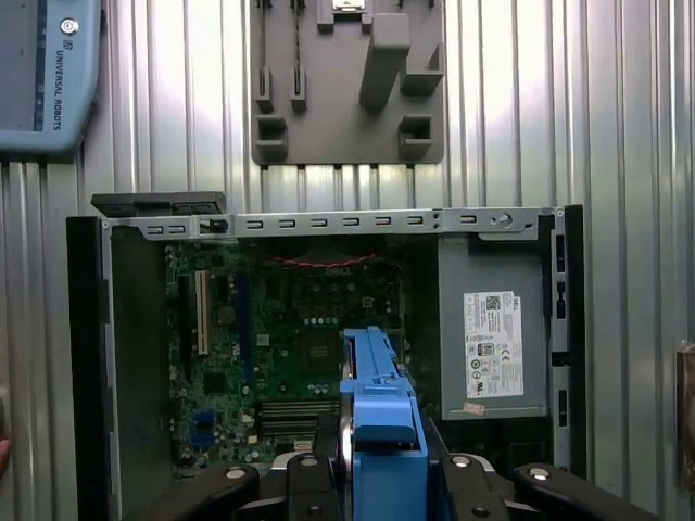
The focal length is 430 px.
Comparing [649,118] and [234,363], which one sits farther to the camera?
[649,118]

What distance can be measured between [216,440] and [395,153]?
357 millimetres

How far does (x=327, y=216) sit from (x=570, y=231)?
173mm

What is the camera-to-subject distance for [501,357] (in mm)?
316

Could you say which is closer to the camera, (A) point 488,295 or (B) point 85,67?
(A) point 488,295

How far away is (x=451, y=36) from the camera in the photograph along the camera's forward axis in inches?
18.61

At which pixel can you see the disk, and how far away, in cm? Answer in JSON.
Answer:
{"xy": [376, 419], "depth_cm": 11.9}

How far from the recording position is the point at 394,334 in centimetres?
44.0

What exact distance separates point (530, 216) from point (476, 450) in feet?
0.94

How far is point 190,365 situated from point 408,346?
0.23m

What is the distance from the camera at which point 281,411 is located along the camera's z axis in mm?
447

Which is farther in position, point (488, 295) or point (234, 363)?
point (234, 363)

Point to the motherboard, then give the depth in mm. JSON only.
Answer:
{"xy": [283, 325], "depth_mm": 449}

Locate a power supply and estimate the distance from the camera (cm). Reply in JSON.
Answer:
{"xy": [494, 335], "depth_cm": 31.5}

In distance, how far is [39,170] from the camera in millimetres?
457

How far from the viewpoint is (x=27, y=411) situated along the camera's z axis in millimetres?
462

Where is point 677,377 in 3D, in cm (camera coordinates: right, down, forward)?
(37.5, 12.6, 48.4)

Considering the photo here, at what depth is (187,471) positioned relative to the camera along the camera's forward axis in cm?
44.0

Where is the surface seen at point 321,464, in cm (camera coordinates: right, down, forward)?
(-0.6, 4.9, 10.6)

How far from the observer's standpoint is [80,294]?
29.0 cm
